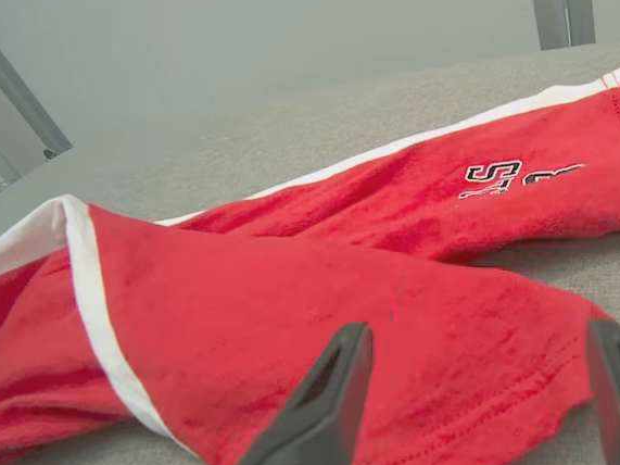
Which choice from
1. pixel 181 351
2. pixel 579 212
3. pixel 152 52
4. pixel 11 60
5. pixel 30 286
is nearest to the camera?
pixel 579 212

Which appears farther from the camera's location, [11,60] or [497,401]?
[11,60]

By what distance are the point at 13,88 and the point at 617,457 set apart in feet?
4.383

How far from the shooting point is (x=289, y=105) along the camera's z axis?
479 mm

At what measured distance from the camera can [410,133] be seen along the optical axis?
13.09 inches

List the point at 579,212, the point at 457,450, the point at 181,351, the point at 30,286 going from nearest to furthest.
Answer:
1. the point at 457,450
2. the point at 579,212
3. the point at 181,351
4. the point at 30,286

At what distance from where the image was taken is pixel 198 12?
0.920 meters

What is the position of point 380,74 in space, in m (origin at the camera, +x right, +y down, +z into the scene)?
(0.107, -0.233, 0.820)

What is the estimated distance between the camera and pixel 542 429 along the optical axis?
0.444 ft

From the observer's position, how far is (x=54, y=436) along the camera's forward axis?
225 millimetres

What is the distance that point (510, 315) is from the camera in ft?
0.494

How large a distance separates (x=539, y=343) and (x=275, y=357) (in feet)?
0.293

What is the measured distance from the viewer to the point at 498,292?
156 mm

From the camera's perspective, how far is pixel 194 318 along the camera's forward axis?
0.213m

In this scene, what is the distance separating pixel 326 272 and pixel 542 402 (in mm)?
91

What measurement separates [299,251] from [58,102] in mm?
1131

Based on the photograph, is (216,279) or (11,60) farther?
(11,60)

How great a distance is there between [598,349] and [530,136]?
19.5 cm

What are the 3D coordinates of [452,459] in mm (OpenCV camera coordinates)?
(38, 62, 137)

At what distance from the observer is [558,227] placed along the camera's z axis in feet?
0.593

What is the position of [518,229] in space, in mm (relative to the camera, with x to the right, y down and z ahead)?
(74, -2, 183)

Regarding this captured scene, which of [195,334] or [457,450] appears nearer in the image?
[457,450]

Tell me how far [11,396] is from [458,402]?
0.605ft
